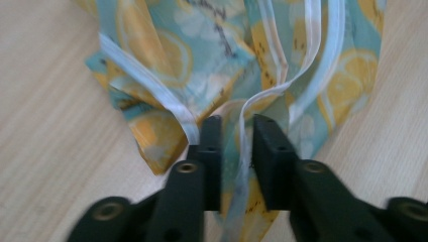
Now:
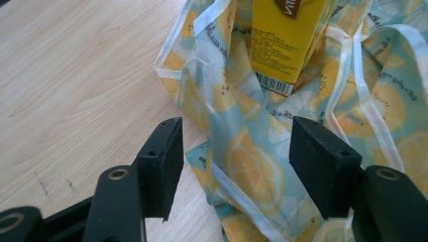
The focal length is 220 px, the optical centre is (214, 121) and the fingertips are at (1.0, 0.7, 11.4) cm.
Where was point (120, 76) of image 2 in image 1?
out of view
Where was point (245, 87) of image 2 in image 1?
out of view
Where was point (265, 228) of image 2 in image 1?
[170, 101]
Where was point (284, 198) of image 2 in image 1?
[191, 74]
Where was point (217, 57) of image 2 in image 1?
out of view
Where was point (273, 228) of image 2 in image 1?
[178, 101]
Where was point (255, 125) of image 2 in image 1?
[159, 9]
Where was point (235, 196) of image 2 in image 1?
[132, 71]
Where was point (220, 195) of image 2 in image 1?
[120, 86]
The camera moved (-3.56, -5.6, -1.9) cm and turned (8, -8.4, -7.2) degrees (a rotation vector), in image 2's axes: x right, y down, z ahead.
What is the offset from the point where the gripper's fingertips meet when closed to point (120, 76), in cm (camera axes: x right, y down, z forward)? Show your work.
In image 1: out of view, so can't triangulate
Estimated depth ≈ 23.9 cm
Right of the camera = (x - centre x) · depth / focal length = (120 - 214) · 23.9 / 220 = -10.2 cm
Down from the camera = (y - centre y) · depth / focal length = (76 - 121) · 23.9 / 220 = -4.9 cm
Offset = (right, down, depth) - fingertips = (-10.2, -4.9, 23.9) - (1.0, 0.7, 11.4) = (-11.2, -5.6, 12.5) cm
Would closing now pinch that exact spot? no
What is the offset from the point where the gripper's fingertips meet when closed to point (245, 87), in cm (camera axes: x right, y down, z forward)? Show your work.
In image 1: out of view, so can't triangulate
Estimated depth ≈ 18.7 cm
Right of the camera = (x - centre x) · depth / focal length = (245 - 214) · 18.7 / 220 = 2.6 cm
Down from the camera = (y - centre y) · depth / focal length = (87 - 121) · 18.7 / 220 = -2.9 cm
Offset = (right, down, depth) - fingertips = (2.6, -2.9, 18.7) - (1.0, 0.7, 11.4) = (1.6, -3.6, 7.3) cm
Would closing now pinch that exact spot? no
